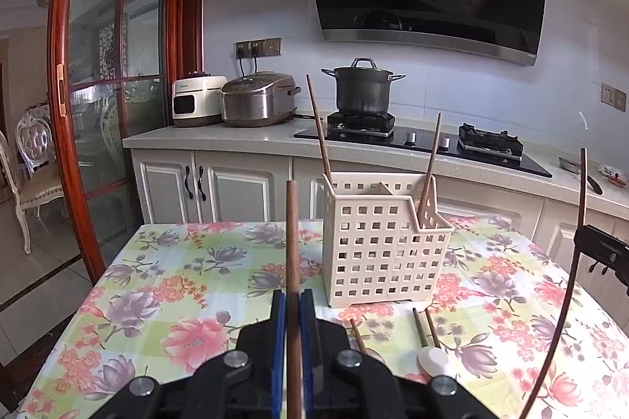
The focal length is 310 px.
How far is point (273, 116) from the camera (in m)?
1.147
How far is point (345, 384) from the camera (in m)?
0.069
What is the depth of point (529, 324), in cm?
30.6
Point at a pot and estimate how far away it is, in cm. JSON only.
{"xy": [362, 88], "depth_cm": 91.4}
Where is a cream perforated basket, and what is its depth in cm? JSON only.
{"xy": [378, 255], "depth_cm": 33.4}
